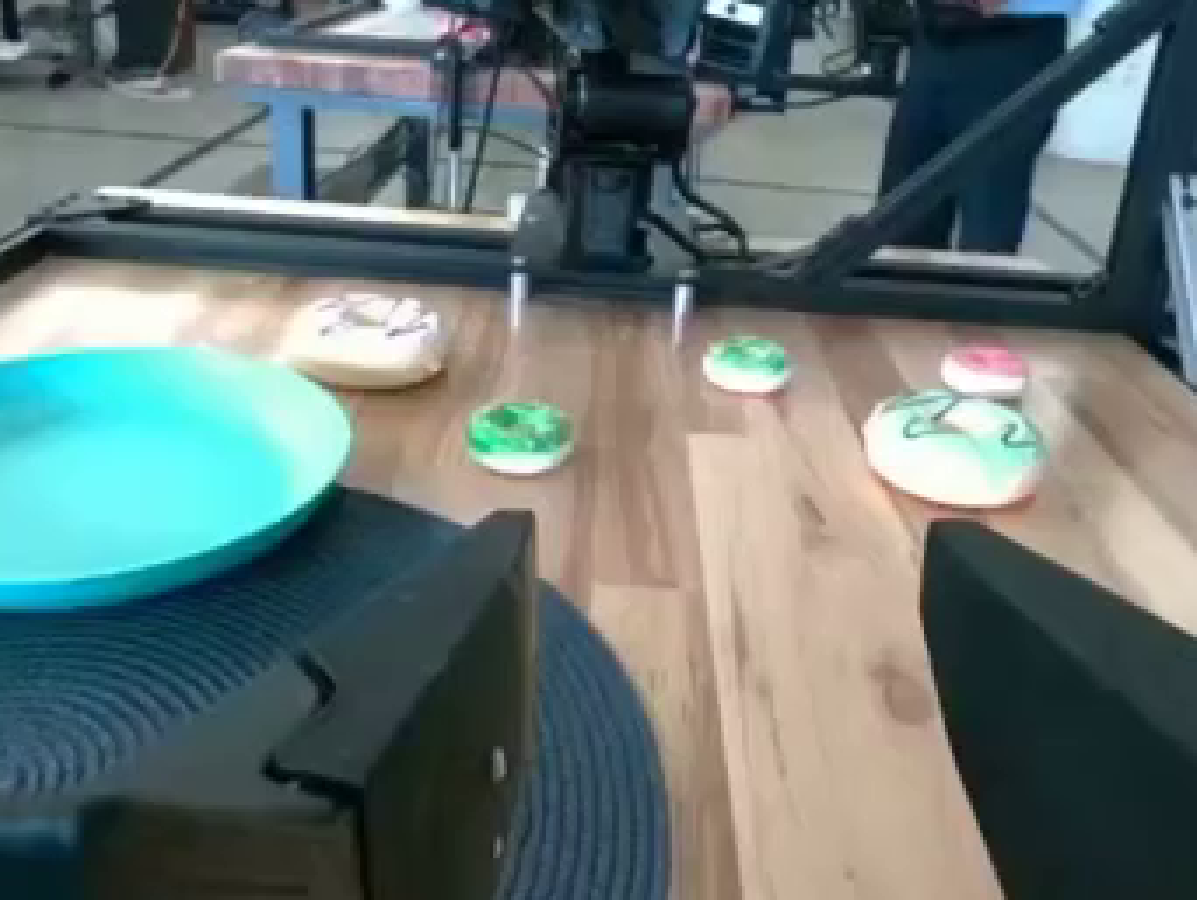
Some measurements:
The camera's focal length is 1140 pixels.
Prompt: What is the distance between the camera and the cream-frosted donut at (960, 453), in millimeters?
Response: 538 millimeters

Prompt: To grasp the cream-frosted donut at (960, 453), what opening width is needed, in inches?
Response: 3.4 inches

